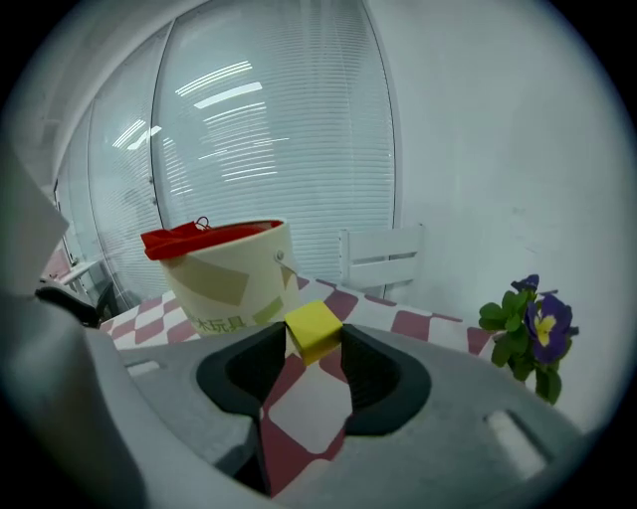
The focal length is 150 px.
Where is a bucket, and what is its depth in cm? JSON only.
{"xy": [224, 277], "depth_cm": 12.1}
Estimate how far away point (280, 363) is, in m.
0.075
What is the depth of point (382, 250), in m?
0.552
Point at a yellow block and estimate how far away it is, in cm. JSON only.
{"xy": [314, 330], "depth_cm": 8.6}
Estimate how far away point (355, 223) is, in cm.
58.7
